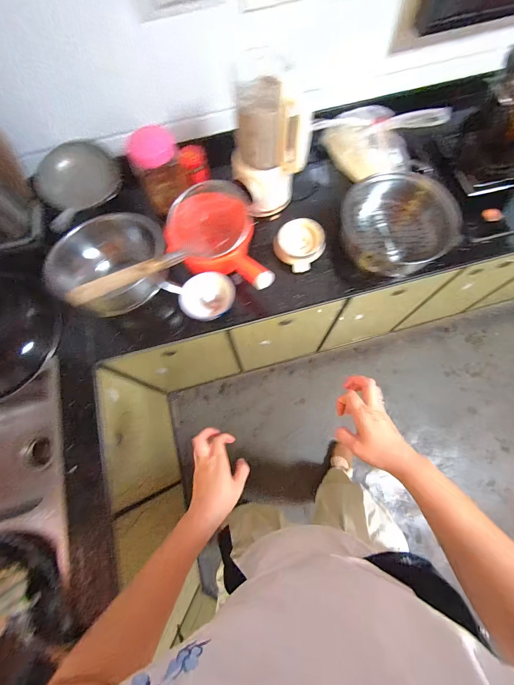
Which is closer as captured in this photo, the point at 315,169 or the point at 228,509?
the point at 228,509

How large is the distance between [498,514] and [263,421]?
1108 millimetres

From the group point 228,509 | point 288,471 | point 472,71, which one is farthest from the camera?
point 288,471

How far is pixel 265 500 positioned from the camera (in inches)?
50.41

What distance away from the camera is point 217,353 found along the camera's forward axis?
1.350m

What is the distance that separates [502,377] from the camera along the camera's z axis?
148.6 centimetres

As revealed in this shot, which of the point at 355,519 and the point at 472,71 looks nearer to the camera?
the point at 355,519

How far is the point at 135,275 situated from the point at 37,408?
2.061 feet

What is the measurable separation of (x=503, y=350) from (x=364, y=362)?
2.525ft

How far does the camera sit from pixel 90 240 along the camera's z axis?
0.680 metres

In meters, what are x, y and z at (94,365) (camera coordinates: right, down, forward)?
(-0.409, 0.057, 0.736)

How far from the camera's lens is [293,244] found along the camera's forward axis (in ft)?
2.480

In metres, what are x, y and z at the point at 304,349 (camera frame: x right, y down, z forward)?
(0.241, 0.034, 1.464)

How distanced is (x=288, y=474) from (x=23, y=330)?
112.6 centimetres

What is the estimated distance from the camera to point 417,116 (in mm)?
678

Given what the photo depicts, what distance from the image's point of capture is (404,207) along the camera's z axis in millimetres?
782

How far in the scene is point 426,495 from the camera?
36.9 cm

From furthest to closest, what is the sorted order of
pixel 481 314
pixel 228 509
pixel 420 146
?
pixel 481 314
pixel 420 146
pixel 228 509

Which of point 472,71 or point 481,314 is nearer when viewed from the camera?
point 472,71

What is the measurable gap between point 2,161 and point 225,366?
99.8cm

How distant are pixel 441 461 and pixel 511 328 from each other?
83.4 centimetres

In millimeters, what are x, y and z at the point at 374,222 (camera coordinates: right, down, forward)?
(320, -328, 797)

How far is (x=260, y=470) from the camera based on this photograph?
4.379ft
